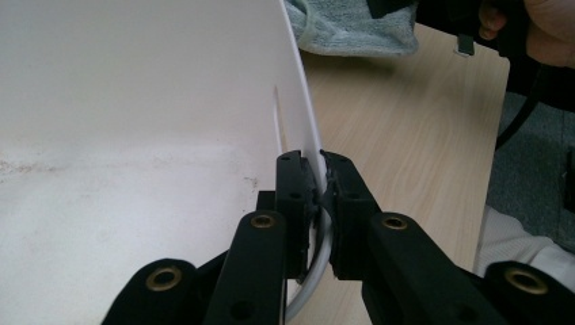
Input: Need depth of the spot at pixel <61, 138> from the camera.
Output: Depth: 23.0 centimeters.
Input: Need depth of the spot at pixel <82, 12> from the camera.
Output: The depth is 18.6 centimeters.
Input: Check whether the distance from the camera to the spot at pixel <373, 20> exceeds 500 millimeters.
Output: no
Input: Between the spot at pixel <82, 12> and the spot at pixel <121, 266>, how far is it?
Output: I get 16.7 centimeters.
